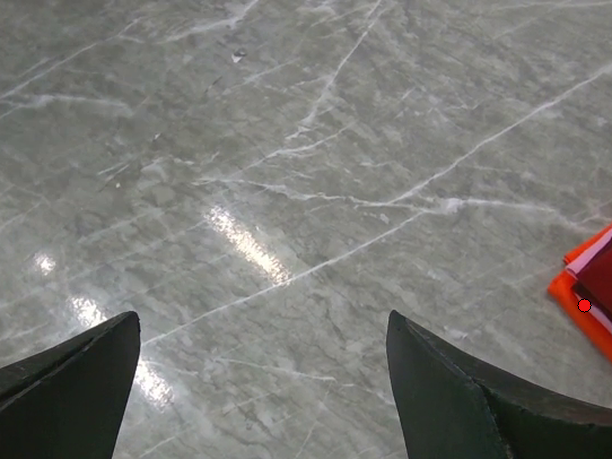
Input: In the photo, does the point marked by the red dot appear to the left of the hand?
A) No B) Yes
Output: A
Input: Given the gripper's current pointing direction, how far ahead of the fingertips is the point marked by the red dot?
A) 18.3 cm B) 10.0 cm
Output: B
